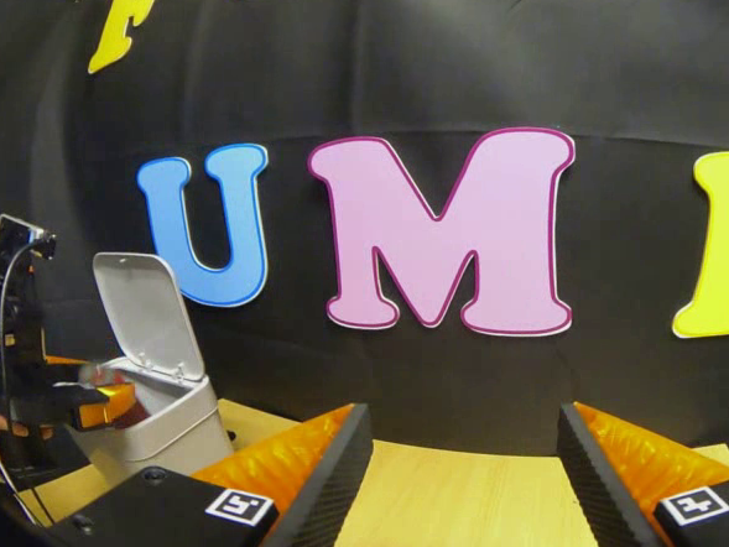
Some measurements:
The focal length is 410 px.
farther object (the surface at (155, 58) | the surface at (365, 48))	the surface at (155, 58)
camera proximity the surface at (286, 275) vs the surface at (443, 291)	the surface at (443, 291)
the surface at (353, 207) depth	61 centimetres
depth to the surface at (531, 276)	54 centimetres
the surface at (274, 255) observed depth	70 centimetres
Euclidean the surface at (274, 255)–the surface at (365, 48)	43 centimetres
